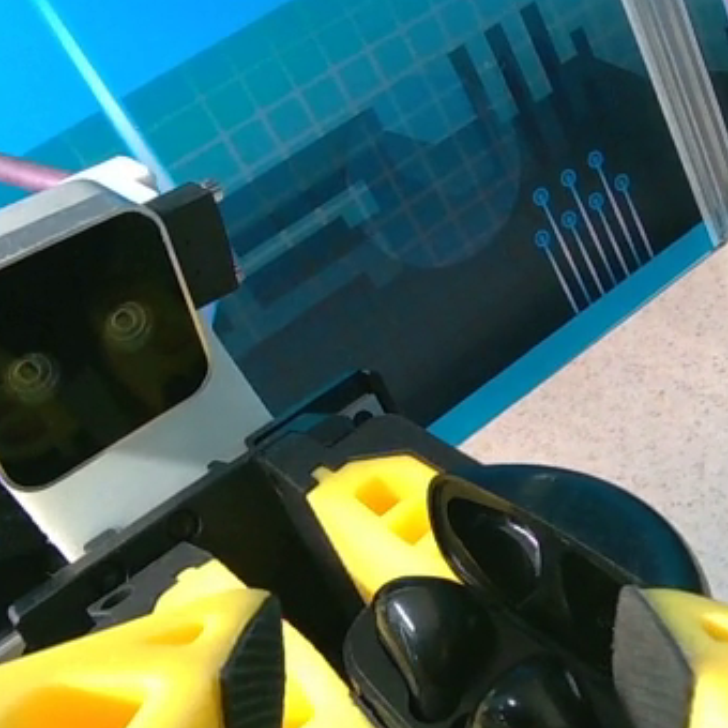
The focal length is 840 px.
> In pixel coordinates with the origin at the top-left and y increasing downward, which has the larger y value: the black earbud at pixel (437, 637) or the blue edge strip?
The black earbud
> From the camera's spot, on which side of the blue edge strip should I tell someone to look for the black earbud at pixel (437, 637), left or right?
Left
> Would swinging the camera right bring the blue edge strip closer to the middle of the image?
Yes
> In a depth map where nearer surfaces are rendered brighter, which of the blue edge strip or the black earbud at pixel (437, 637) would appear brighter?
The black earbud
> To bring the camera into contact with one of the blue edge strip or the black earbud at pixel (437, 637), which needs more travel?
The blue edge strip
